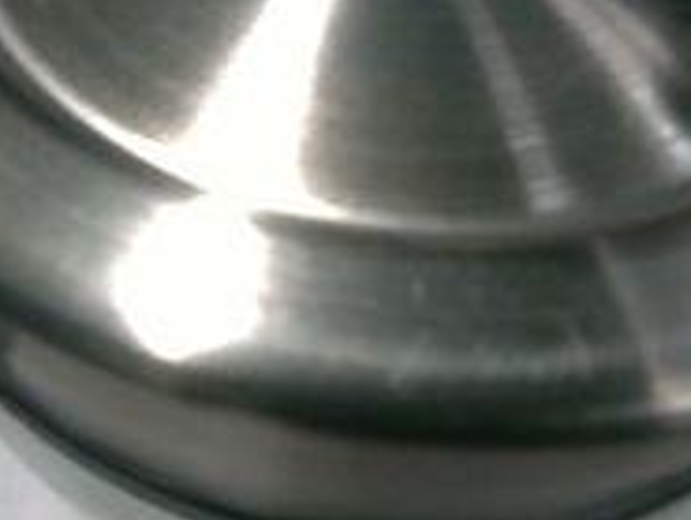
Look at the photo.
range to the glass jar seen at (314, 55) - No glass jar in this image
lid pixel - (379, 28)
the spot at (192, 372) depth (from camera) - 5 cm
